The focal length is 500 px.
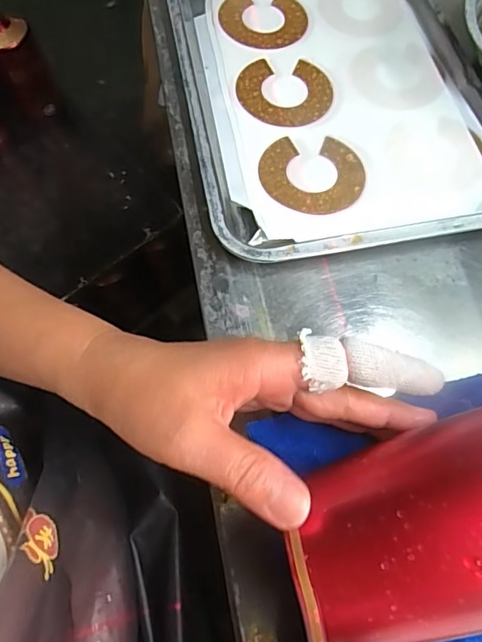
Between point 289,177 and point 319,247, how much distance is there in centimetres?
7.8

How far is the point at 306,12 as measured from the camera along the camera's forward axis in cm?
46.9

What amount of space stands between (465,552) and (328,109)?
1.184 feet

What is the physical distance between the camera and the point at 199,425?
210 mm

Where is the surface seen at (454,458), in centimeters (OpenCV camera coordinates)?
(9.2, 5.8, 21.3)

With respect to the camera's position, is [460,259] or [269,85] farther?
[269,85]

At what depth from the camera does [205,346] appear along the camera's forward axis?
0.785ft

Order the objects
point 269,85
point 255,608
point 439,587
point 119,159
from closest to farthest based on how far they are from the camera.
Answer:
point 439,587 → point 255,608 → point 269,85 → point 119,159

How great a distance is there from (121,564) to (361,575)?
6.70 inches

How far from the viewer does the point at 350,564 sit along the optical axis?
0.198m

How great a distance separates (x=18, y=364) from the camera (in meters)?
0.263

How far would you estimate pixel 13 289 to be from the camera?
0.916ft

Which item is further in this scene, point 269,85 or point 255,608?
point 269,85

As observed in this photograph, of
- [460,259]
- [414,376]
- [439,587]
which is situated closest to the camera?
[439,587]

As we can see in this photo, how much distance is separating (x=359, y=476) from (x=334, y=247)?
17.6cm

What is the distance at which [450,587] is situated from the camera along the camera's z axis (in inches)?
7.39

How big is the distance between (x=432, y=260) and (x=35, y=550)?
308mm

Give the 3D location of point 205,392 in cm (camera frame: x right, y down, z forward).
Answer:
(-1.5, 3.0, 22.2)

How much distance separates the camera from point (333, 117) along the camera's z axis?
420 mm

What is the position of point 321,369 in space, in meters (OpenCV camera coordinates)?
(0.036, 0.021, 0.222)

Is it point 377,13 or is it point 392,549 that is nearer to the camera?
point 392,549

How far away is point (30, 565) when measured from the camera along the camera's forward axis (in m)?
0.226

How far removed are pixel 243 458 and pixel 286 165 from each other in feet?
0.874
